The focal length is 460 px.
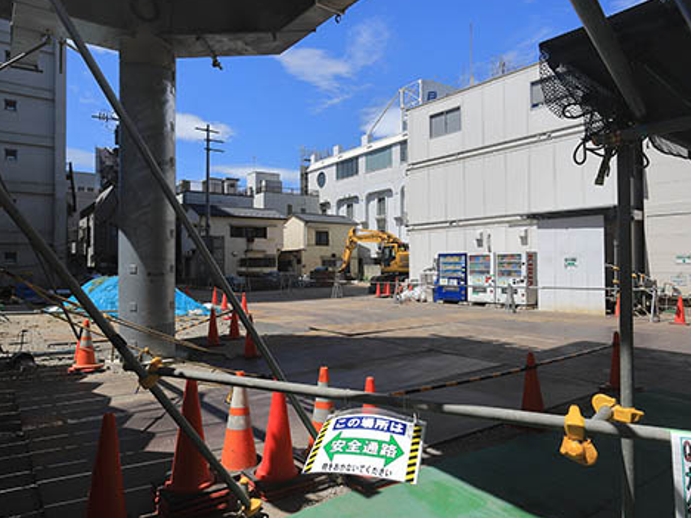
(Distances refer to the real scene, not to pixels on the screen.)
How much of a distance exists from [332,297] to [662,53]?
22.3 m

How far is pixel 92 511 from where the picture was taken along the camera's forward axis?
2.97m

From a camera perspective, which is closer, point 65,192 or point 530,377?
point 530,377

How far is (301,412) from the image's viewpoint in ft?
12.3

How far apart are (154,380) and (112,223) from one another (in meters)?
33.6

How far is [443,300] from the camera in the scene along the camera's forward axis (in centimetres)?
2155

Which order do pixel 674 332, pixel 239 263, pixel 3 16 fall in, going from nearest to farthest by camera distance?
pixel 3 16 → pixel 674 332 → pixel 239 263

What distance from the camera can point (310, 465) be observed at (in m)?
2.33

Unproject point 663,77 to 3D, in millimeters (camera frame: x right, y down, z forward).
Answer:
(2296, -1314, 3384)

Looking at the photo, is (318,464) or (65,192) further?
(65,192)

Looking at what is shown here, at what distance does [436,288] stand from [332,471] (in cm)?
1985

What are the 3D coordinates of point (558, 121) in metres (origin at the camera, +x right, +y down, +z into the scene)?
(8.19, -5.29, 17.94)

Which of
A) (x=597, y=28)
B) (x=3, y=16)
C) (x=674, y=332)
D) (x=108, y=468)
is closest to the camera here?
(x=597, y=28)

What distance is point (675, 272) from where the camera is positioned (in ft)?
56.4

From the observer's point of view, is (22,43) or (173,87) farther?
(173,87)

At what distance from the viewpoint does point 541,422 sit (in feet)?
5.94

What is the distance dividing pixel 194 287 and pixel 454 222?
20.9 meters

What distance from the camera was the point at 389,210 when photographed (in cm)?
4911

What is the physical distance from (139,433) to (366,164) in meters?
49.4

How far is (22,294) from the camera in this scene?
66.1ft

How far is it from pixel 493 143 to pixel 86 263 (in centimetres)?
3685

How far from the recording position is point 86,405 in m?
5.95

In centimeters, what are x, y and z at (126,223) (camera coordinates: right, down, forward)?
(-372, -60, 774)
